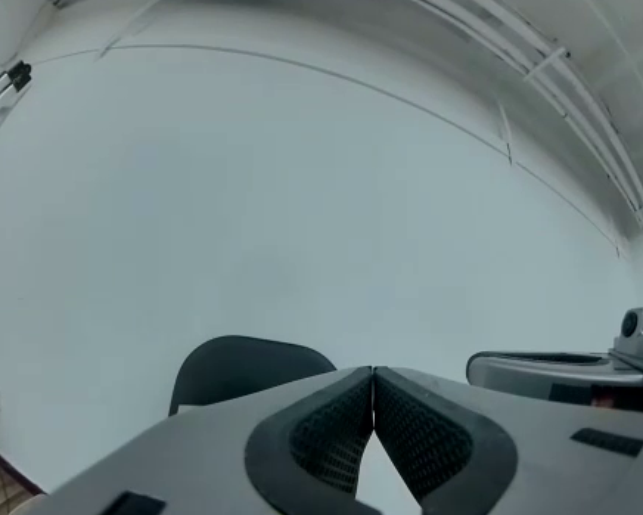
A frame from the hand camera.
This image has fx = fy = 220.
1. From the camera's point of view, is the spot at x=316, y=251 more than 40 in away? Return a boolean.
false
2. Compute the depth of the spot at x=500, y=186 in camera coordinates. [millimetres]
Roughly 934 mm.
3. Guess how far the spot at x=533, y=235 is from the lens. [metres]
Its depth is about 0.897 m.
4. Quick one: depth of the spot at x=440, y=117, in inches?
Roughly 38.6 in.
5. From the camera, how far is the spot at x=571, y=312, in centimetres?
It's about 82.9 cm away.
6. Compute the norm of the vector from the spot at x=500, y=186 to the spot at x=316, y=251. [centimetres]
Best guess: 107.4 cm.
